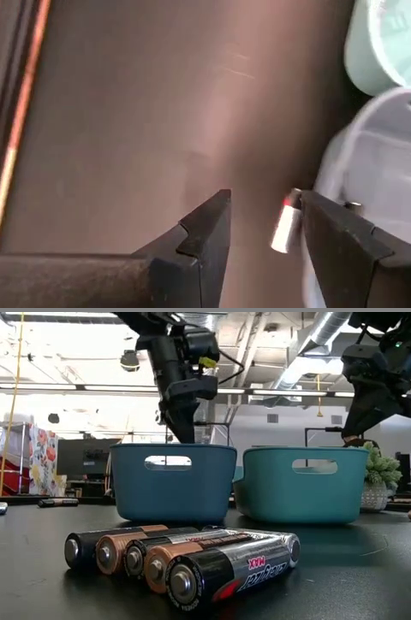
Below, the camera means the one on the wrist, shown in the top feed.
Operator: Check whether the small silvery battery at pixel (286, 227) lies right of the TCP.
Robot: yes
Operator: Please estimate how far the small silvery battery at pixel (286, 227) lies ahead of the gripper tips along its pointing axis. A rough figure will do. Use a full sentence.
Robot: The along-axis distance from the fingertips to the small silvery battery at pixel (286, 227) works out to 0.10 meters.
